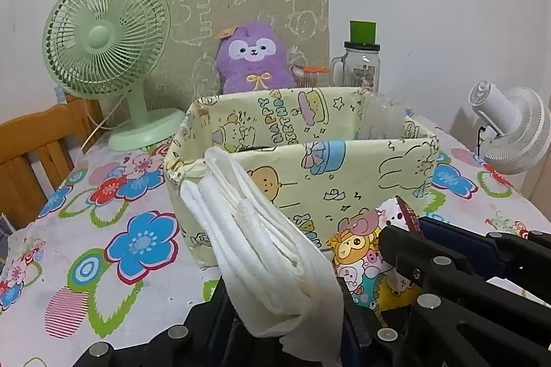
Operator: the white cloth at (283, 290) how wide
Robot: 29 mm
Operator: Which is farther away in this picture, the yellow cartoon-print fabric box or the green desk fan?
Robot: The green desk fan
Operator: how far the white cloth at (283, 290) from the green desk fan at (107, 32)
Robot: 413 mm
